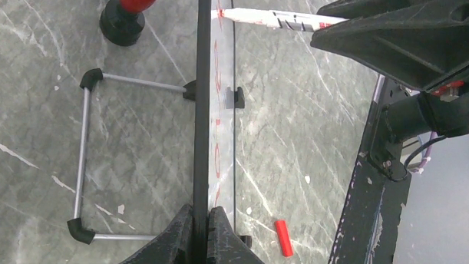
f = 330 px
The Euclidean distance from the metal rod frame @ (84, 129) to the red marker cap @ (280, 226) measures 22.9cm.
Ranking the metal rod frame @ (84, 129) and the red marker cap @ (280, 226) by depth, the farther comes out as the red marker cap.
